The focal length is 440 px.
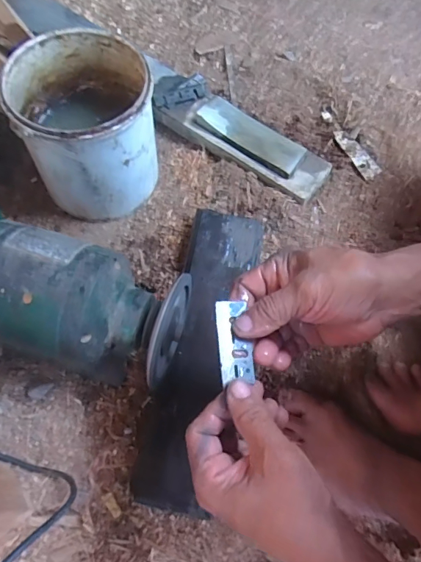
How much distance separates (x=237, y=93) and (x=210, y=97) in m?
0.068

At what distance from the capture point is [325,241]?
0.647 m

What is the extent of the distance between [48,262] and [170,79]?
440 mm

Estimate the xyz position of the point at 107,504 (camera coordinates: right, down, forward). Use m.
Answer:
(-0.120, 0.259, 0.508)

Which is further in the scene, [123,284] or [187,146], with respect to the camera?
[187,146]

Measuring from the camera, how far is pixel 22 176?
2.278 feet

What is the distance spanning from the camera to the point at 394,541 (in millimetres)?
505

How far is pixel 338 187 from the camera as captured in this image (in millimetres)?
679

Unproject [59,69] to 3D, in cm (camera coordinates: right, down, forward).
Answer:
(-20.6, -28.9, 60.3)

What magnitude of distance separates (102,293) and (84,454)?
231mm

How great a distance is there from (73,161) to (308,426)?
43.0cm

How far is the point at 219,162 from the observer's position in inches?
27.12

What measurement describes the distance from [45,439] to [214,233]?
34.1 cm

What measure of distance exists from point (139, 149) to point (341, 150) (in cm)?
32.8

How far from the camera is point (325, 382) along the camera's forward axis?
1.844 feet

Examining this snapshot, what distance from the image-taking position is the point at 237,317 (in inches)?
13.53

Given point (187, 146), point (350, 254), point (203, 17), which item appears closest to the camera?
point (350, 254)

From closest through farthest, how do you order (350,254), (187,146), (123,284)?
(350,254) → (123,284) → (187,146)

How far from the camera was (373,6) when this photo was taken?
0.835m

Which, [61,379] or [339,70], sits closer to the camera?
[61,379]

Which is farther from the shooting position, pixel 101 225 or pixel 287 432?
pixel 101 225

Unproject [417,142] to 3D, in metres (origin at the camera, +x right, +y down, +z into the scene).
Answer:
(0.331, -0.221, 0.706)

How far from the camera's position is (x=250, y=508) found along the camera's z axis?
28.4cm
